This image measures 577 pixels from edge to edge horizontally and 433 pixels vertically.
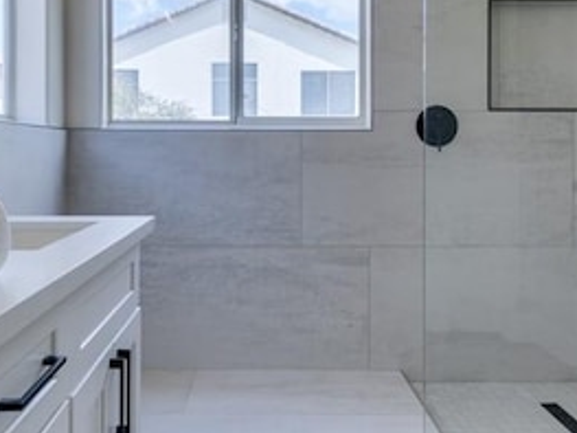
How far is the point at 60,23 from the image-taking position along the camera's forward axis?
2.76 meters

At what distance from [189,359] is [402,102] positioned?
1380mm

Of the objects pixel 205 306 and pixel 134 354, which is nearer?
pixel 134 354

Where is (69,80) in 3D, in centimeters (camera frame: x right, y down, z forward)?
(-92, -57, 286)

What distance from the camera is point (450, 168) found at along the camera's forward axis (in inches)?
107

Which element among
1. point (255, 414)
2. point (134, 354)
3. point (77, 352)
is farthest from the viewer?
point (255, 414)

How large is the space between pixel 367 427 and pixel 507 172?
3.55ft

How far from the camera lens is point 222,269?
293 centimetres

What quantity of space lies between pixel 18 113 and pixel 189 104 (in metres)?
0.72

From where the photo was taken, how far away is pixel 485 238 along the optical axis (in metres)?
2.69

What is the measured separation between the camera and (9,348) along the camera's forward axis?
813 mm

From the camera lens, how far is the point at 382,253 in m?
2.92

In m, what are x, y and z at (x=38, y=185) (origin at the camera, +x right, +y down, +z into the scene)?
(-0.91, -0.12, 2.52)

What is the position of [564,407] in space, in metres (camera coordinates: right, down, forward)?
(0.98, 0.67, 2.56)

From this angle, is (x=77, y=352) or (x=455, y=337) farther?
(x=455, y=337)

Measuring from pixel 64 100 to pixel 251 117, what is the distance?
78 centimetres

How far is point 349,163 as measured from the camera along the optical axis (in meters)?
2.88

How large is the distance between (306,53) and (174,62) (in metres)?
0.57

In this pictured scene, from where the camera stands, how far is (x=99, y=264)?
113cm

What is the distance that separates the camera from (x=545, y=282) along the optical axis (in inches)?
107

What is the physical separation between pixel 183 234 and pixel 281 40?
36.4 inches

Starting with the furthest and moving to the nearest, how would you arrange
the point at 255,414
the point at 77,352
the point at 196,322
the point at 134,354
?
the point at 196,322 > the point at 255,414 > the point at 134,354 > the point at 77,352

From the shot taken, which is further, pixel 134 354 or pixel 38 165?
pixel 38 165
